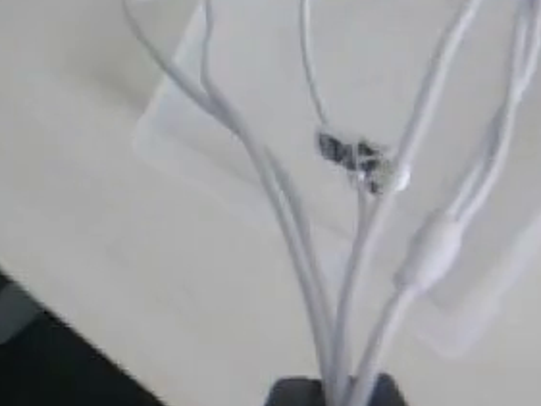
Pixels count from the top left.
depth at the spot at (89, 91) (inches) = 11.4
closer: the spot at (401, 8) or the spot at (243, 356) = spot at (401, 8)
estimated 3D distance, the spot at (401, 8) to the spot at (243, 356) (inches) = 4.8
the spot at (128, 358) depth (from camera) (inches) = 12.6
